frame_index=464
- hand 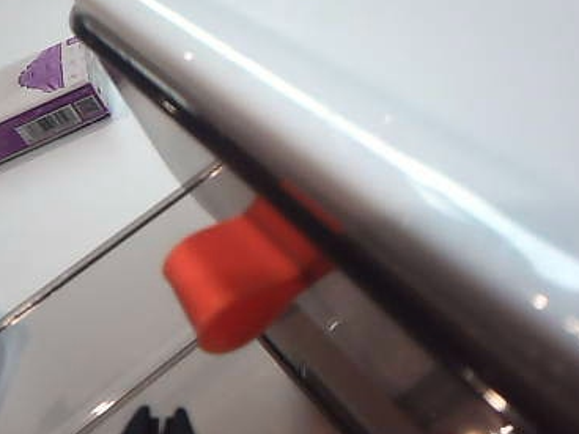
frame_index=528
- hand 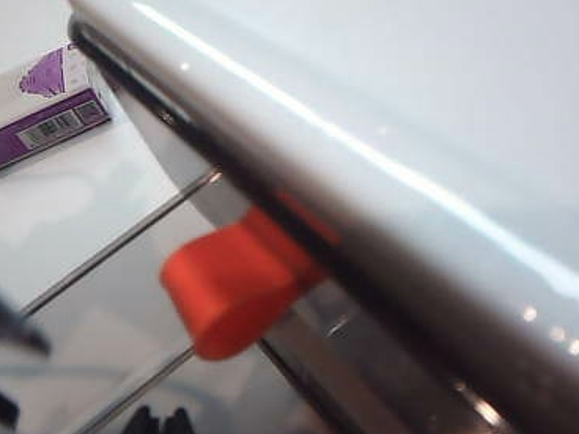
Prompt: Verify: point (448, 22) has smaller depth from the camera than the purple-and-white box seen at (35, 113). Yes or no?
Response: Yes

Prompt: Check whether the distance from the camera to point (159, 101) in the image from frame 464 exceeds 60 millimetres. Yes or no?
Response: Yes

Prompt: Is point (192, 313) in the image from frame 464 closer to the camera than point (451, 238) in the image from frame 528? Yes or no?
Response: No

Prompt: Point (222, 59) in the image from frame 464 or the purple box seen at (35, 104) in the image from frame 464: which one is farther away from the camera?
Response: The purple box seen at (35, 104) in the image from frame 464

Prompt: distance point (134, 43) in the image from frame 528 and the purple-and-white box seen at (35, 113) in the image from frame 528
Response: 274 millimetres

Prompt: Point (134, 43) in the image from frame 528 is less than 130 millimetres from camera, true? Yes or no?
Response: Yes

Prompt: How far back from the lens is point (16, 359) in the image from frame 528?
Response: 286 millimetres

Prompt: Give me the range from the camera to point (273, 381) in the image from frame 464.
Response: 243 millimetres

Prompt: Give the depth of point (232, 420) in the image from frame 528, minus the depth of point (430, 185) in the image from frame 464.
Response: 172 millimetres

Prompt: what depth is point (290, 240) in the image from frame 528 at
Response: 95 millimetres

